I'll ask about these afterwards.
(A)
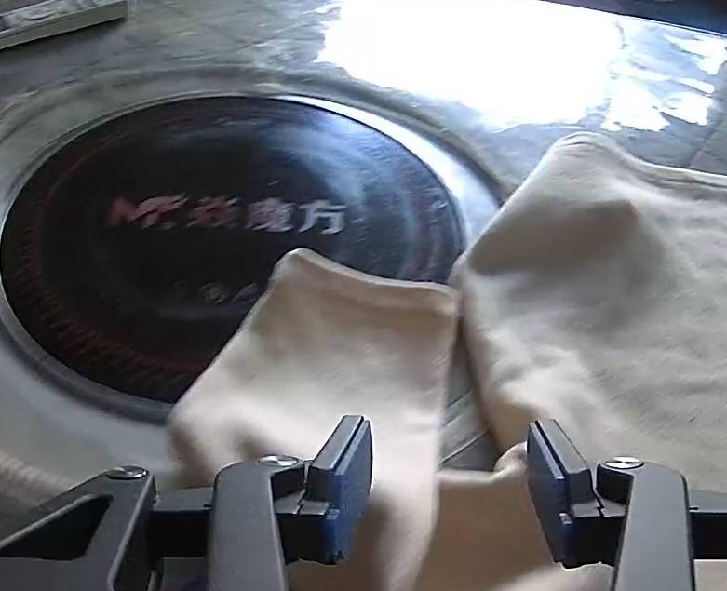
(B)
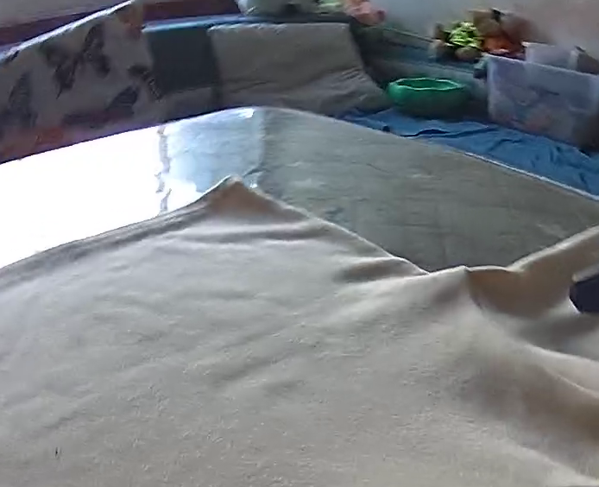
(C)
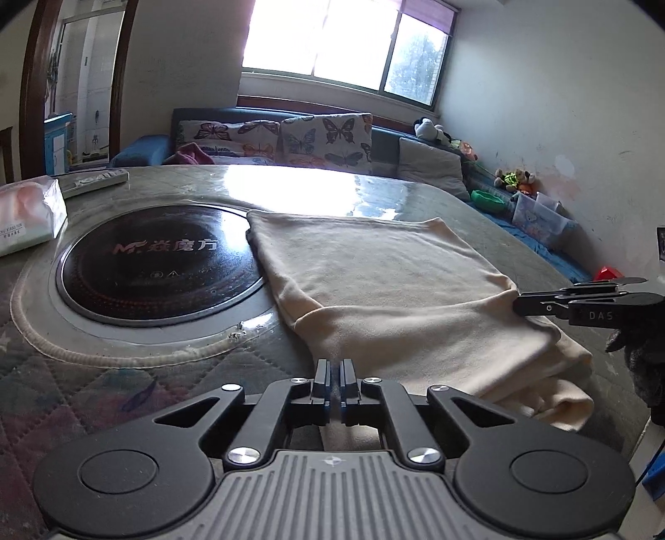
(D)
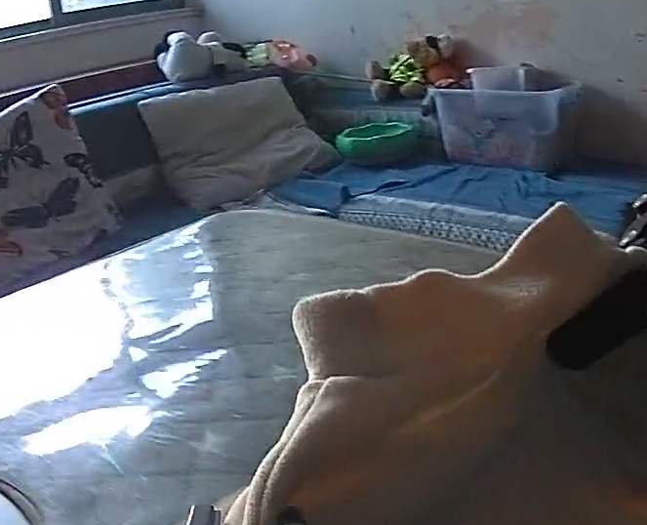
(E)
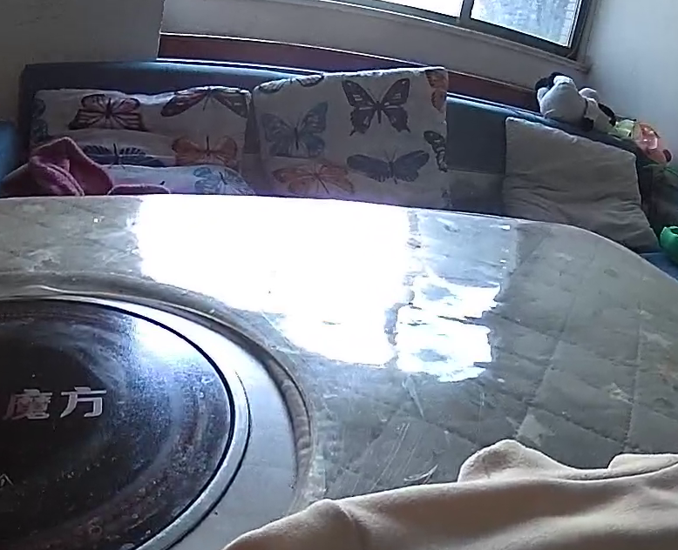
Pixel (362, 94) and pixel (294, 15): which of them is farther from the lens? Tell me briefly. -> The farther one is pixel (294, 15).
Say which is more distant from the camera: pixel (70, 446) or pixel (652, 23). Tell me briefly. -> Pixel (652, 23) lies farther out.
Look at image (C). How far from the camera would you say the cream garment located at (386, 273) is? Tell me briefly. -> The depth is 0.294 meters.
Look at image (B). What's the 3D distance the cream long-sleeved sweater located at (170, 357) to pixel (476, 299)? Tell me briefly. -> 0.134 meters or so.
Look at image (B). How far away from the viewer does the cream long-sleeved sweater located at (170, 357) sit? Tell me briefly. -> Around 0.255 meters.
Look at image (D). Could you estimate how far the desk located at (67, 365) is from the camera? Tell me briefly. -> I'd estimate 0.515 meters.
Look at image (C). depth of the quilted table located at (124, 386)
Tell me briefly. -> 0.140 meters or so.
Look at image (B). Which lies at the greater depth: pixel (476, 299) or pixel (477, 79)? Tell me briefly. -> Pixel (477, 79).
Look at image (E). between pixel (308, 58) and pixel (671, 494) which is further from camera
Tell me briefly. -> My answer is pixel (308, 58).
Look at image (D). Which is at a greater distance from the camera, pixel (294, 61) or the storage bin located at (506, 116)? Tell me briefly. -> I think pixel (294, 61).
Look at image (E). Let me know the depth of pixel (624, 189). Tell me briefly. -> Close to 2.195 meters.
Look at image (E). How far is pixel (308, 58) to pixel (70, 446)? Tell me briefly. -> 2.202 meters
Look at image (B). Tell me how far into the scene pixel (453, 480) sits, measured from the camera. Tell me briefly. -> Roughly 0.184 meters.
